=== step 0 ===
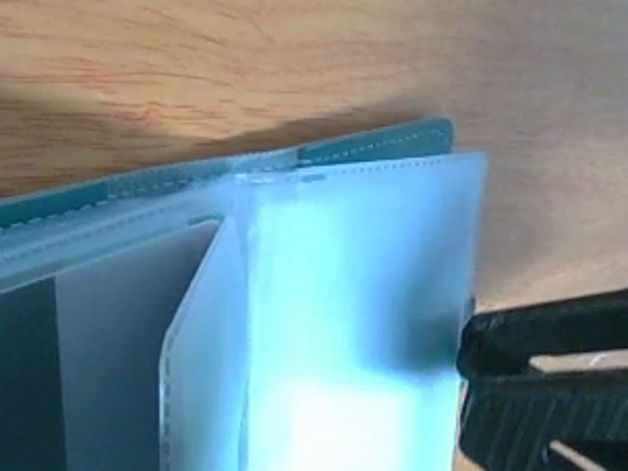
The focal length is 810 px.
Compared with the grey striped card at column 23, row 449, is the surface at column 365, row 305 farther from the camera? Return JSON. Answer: {"answer": true}
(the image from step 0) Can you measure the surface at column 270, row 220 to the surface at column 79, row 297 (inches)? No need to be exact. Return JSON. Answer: {"answer_in": 2}
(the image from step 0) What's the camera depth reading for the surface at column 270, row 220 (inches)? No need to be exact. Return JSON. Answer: {"answer_in": 6}
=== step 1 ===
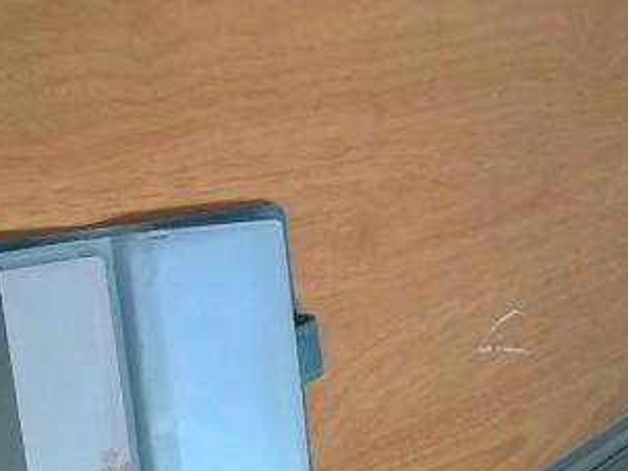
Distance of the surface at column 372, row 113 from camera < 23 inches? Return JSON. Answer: {"answer": true}
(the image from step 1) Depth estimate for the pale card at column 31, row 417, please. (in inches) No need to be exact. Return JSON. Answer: {"answer_in": 9}
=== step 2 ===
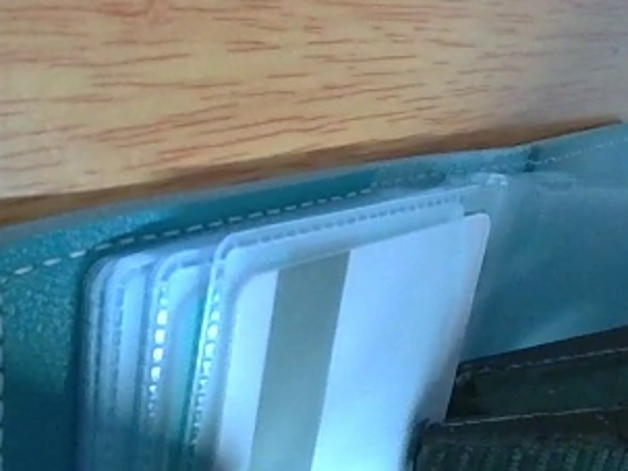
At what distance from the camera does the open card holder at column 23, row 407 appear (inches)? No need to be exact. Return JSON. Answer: {"answer_in": 3}
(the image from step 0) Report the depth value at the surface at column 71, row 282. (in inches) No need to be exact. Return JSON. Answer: {"answer_in": 4}
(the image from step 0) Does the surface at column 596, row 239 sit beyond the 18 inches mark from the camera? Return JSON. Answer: {"answer": false}
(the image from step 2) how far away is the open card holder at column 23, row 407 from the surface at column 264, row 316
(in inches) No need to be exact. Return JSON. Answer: {"answer_in": 1}
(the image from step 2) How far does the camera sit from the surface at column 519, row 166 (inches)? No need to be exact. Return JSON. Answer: {"answer_in": 6}
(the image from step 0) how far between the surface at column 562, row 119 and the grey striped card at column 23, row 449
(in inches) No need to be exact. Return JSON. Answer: {"answer_in": 8}
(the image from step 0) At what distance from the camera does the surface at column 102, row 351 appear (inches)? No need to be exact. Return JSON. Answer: {"answer_in": 4}
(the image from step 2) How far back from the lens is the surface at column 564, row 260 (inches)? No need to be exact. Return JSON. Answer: {"answer_in": 6}
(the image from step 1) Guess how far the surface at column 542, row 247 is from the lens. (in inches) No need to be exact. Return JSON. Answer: {"answer_in": 17}
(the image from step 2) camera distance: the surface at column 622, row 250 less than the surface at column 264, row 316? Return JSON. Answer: {"answer": false}
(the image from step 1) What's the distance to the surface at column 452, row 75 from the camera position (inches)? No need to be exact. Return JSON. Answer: {"answer_in": 15}
